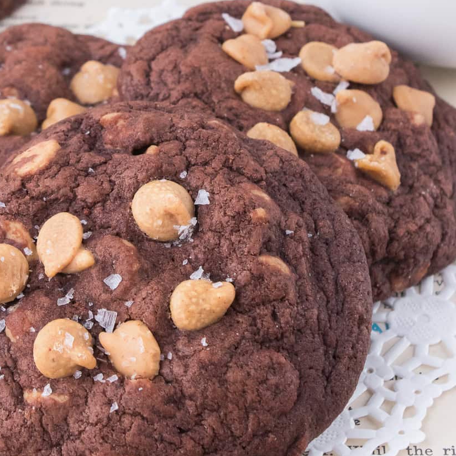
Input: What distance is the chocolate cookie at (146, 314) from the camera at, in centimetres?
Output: 27.8 cm
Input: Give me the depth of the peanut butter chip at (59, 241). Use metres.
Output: 0.285 m
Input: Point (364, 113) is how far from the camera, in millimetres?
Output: 323 mm
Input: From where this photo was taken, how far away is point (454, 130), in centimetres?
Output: 33.7 cm
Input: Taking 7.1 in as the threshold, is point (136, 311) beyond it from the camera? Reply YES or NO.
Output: YES
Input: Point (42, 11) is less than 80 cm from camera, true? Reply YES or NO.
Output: YES
